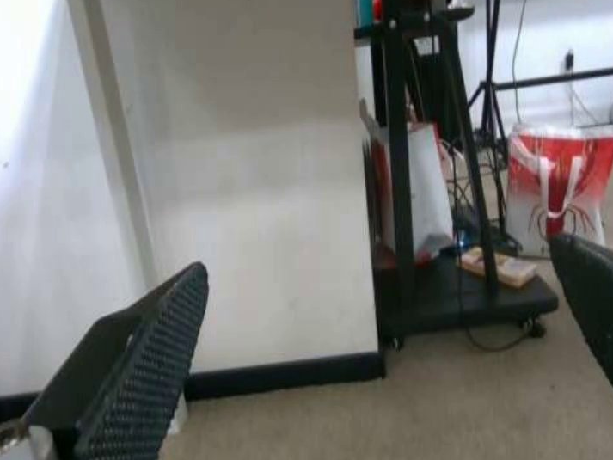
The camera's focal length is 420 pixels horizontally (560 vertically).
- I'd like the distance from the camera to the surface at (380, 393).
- 0.899 metres
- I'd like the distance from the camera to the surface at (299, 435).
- 0.840 metres
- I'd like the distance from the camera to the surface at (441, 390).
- 0.869 metres
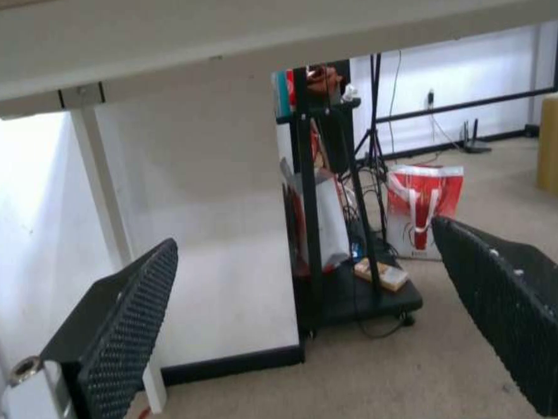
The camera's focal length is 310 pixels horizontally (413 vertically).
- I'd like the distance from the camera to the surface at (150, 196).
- 0.853 metres
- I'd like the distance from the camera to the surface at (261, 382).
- 0.955 metres
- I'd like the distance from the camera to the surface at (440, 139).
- 2.991 metres
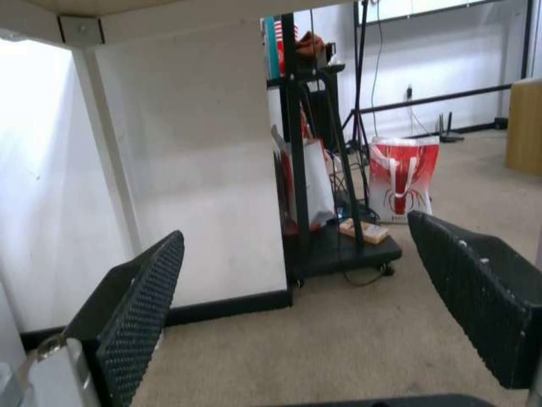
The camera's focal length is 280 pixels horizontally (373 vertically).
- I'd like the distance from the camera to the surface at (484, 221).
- 1.270 metres
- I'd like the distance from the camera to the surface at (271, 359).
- 0.785 metres
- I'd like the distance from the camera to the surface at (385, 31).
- 2.711 metres
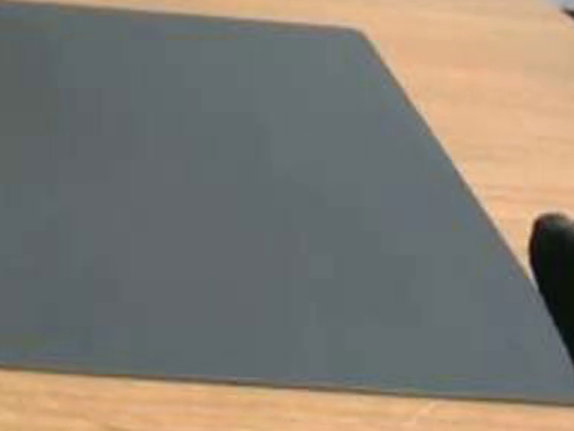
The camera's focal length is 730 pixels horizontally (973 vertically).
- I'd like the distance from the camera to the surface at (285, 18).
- 0.674 metres
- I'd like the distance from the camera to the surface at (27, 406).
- 0.243 metres
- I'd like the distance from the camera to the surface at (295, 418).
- 0.262 metres
